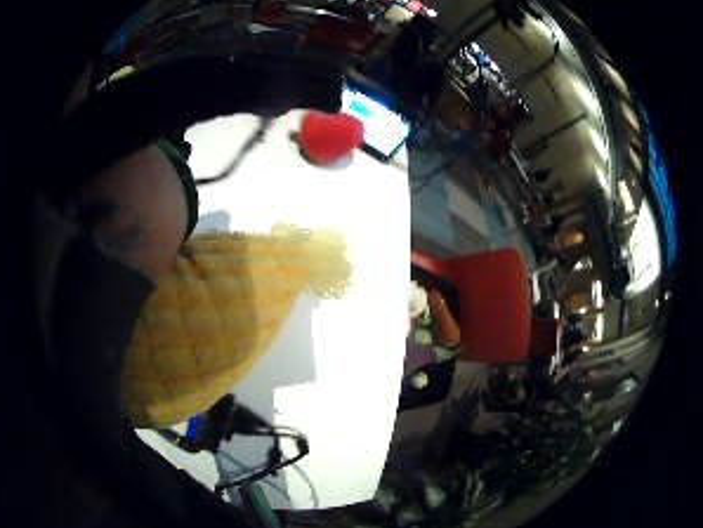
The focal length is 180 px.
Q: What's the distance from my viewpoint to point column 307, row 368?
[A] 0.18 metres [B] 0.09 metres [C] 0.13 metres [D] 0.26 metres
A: A
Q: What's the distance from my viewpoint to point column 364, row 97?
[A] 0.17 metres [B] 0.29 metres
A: A
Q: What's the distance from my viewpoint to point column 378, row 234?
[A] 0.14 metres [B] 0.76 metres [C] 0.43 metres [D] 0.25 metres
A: D
